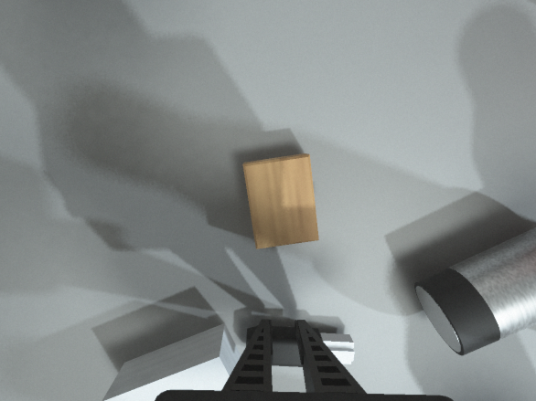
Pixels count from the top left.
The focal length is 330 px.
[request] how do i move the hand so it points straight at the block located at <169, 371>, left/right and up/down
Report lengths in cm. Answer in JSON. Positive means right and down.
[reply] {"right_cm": -4.9, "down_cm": 1.3}
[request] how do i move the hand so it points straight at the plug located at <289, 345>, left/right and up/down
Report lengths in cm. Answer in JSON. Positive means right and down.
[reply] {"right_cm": 0.3, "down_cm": 0.7}
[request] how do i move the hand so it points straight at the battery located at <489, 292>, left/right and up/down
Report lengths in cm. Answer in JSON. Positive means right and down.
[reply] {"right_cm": 7.7, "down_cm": -2.7}
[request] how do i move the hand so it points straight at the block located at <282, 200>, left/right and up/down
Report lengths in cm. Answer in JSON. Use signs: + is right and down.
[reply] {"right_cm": -0.2, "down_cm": -6.0}
